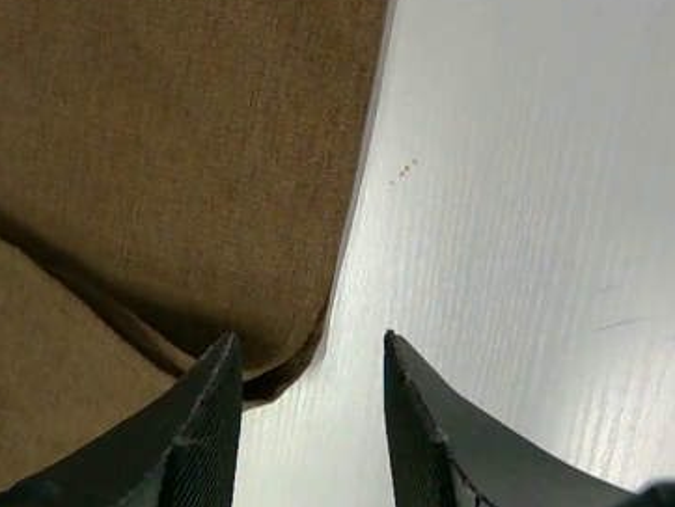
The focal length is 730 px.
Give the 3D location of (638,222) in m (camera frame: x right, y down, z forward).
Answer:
(0.105, -0.011, 0.255)

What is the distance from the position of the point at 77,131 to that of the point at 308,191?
115mm

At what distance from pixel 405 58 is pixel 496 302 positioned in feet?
0.321

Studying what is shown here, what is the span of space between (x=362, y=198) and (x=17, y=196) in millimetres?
173

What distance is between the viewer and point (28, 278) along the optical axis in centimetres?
35.1

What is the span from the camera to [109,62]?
0.311m

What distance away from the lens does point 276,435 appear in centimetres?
32.7

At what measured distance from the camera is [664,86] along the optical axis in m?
0.243

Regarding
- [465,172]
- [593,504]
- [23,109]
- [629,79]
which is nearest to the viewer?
[593,504]

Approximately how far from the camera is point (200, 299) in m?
0.322

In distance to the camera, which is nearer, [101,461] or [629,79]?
[101,461]

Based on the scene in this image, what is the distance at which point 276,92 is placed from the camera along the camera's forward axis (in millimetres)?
287

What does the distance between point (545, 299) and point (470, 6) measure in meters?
0.109

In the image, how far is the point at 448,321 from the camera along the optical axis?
0.941 ft

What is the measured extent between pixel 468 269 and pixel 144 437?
204 millimetres

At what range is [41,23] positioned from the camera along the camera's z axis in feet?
1.045

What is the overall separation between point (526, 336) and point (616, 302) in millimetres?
35

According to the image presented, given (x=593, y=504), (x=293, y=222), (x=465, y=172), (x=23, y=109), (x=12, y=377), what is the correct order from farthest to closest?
1. (x=12, y=377)
2. (x=23, y=109)
3. (x=293, y=222)
4. (x=465, y=172)
5. (x=593, y=504)

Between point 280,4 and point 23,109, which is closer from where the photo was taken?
point 280,4

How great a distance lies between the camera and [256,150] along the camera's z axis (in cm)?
29.6

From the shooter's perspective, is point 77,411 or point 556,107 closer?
point 556,107

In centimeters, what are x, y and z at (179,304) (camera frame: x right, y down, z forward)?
(-7.1, 2.3, 32.6)

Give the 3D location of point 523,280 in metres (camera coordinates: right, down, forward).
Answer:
(0.069, 0.010, 0.273)
